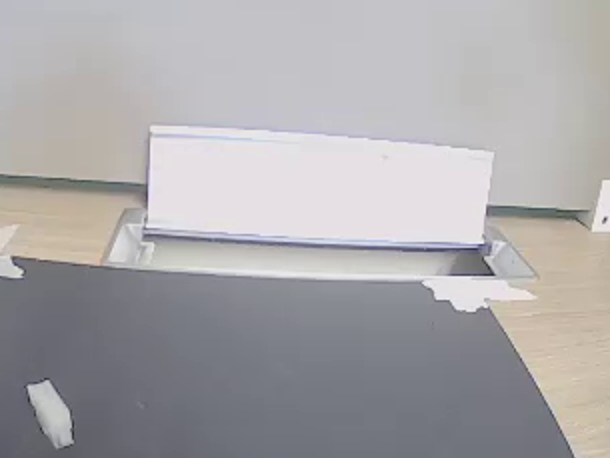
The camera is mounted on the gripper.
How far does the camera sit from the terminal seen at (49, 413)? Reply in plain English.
The camera is 0.232 m from the terminal seen at (49, 413).
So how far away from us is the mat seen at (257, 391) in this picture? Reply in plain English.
Somewhere near 0.288 m.
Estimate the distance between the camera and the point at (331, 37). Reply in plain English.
It's roughly 0.467 m from the lens.
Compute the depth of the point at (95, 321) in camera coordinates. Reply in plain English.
Estimated at 0.325 m.
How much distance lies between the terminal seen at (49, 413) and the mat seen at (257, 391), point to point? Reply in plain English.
Around 0.110 m.
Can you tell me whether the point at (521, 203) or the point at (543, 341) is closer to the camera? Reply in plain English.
It looks like the point at (543, 341) is nearer.
